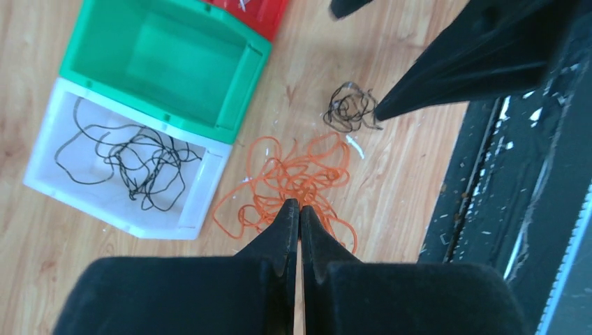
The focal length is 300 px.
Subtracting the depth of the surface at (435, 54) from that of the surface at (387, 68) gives 8.7 in.
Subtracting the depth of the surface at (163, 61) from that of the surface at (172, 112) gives -2.0 in.
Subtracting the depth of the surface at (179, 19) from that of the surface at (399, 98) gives -7.4 in.
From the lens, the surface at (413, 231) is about 14.2 in away.
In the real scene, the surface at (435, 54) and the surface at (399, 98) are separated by 1.2 in, point to point.
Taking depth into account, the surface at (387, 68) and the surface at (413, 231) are 7.7 in apart.
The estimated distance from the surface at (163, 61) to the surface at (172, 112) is 3.7 in.
